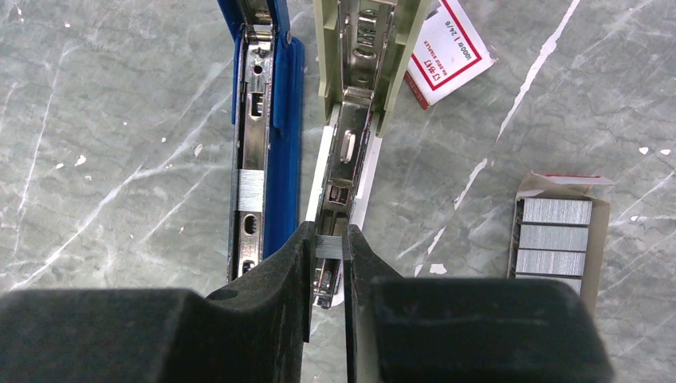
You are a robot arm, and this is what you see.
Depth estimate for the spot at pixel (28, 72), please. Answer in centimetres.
18.7 cm
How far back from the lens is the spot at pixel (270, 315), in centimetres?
5.9 cm
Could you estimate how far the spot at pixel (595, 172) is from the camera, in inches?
7.0 in
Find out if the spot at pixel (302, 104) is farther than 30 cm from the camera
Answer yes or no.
No
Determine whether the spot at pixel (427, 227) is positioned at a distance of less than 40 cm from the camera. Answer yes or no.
Yes
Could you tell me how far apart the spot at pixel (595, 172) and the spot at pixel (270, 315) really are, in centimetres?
18.9 cm
